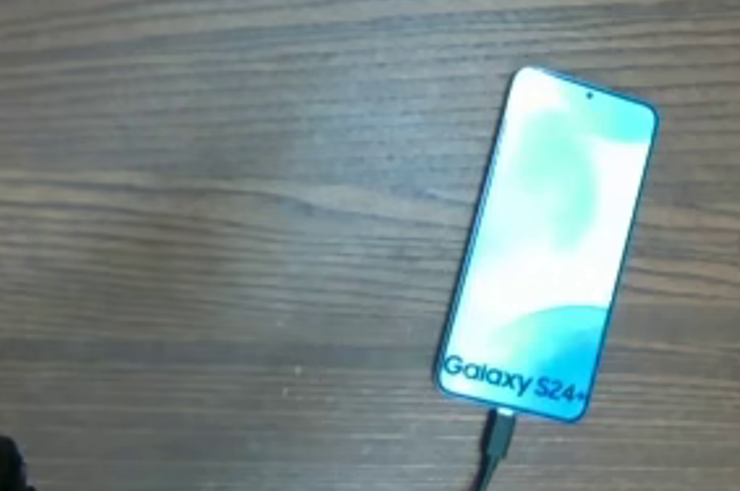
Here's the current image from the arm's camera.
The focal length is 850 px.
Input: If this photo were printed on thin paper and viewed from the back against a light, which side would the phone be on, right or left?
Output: left
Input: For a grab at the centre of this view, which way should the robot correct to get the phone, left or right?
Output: right
